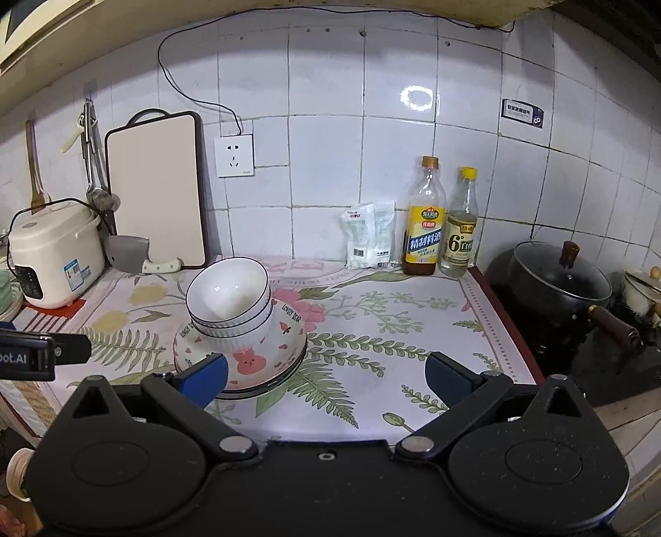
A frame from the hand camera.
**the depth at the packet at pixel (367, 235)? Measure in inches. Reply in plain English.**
The depth of the packet at pixel (367, 235) is 25.7 in.

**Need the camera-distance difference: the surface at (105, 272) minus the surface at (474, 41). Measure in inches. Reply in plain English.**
With the surface at (474, 41) set to zero depth, the surface at (105, 272) sits at 9.5 in.

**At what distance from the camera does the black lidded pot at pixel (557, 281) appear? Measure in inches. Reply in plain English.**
In camera coordinates, the black lidded pot at pixel (557, 281) has a depth of 18.0 in.

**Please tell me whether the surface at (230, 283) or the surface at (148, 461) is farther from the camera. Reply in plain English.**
Between the surface at (230, 283) and the surface at (148, 461), the one lying at greater depth is the surface at (230, 283).

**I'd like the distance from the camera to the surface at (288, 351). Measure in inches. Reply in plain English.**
From the viewpoint of this photo, the surface at (288, 351) is 17.1 in away.

